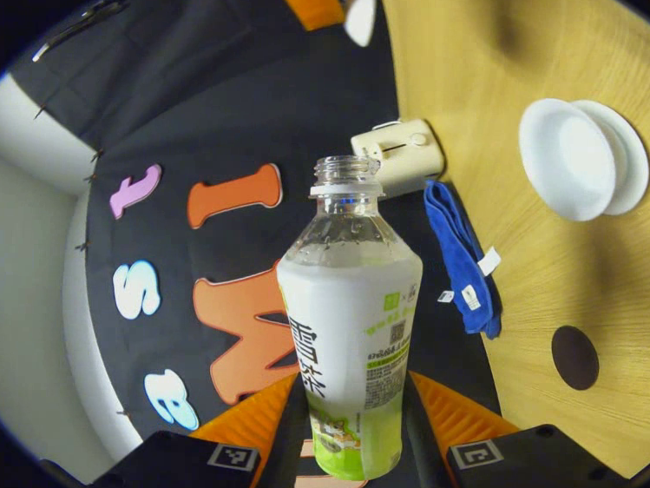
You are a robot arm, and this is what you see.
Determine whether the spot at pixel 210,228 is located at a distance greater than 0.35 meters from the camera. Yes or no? yes
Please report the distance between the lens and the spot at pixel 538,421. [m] About 0.263 meters from the camera.
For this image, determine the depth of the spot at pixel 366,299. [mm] Somewhere near 89 millimeters.
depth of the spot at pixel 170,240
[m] Roughly 0.761 meters from the viewpoint.
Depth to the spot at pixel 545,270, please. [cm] I'd say 24.9 centimeters.
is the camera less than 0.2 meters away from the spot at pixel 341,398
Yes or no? yes
